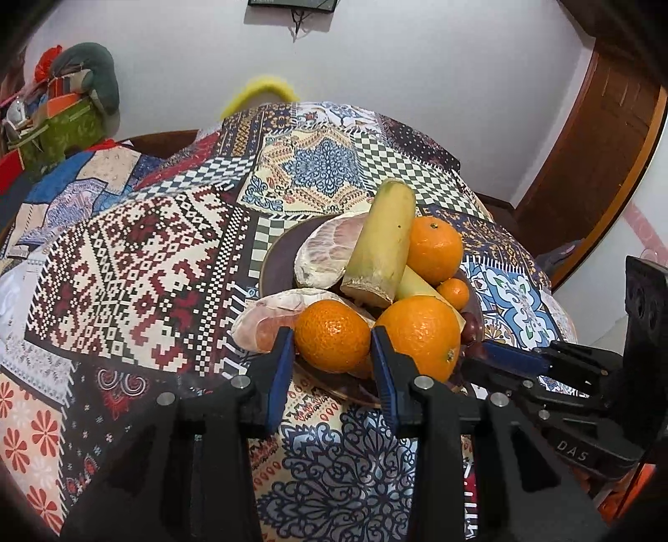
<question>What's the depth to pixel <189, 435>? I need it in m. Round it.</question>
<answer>0.06 m</answer>
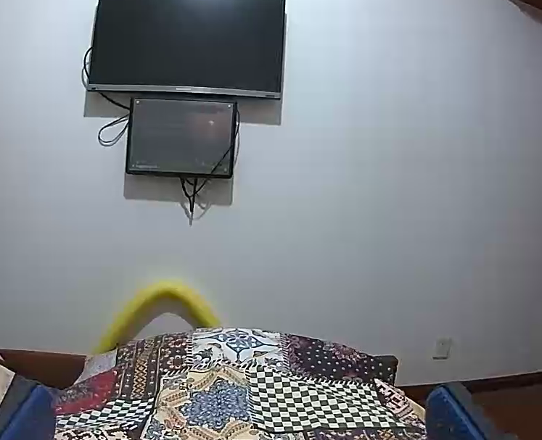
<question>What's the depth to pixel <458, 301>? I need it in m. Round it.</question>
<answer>1.94 m</answer>
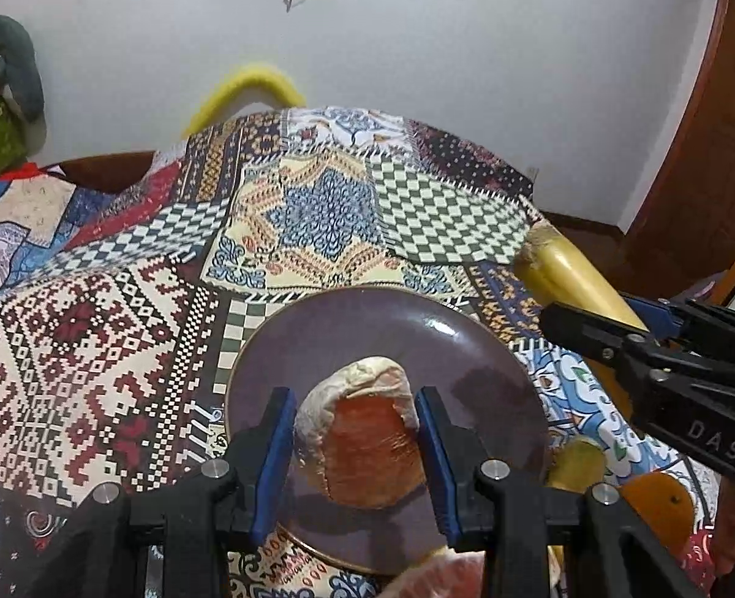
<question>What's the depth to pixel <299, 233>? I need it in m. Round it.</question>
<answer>0.36 m</answer>
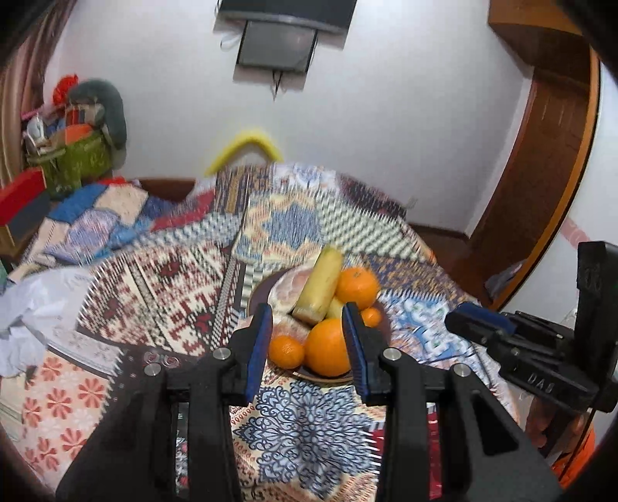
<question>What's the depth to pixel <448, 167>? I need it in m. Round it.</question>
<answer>1.60 m</answer>
